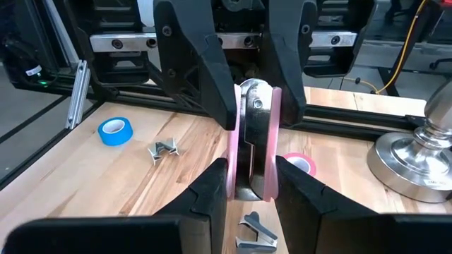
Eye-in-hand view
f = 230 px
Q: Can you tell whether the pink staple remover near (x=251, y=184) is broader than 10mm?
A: Yep
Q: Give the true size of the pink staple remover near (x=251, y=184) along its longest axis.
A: Roughly 55mm at its longest.
